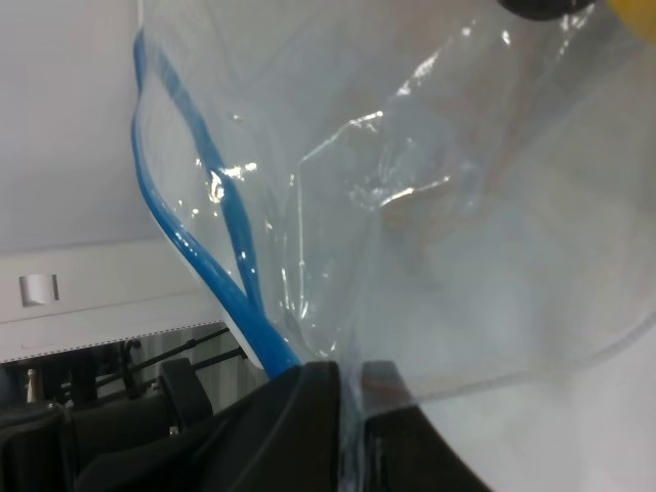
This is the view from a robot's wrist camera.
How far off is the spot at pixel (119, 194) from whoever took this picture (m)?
0.918
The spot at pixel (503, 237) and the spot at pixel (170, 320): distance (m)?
1.076
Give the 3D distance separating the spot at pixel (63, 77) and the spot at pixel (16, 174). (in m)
0.169
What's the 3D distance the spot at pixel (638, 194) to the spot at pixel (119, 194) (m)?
0.817
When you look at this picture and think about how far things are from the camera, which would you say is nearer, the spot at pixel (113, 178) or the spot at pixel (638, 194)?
spot at pixel (638, 194)
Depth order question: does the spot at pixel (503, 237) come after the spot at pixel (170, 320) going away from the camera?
Nope.
